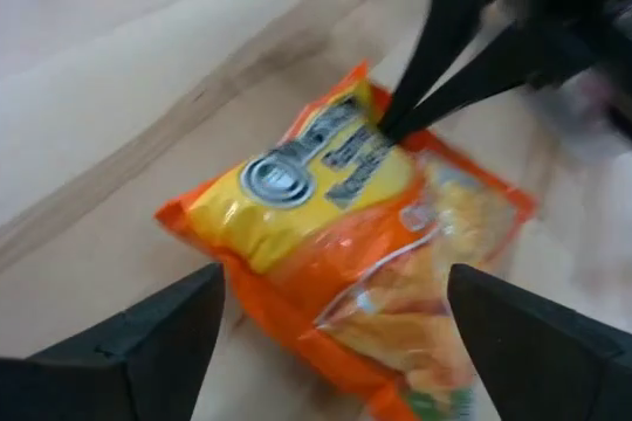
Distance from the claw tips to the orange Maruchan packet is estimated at 22 millimetres.
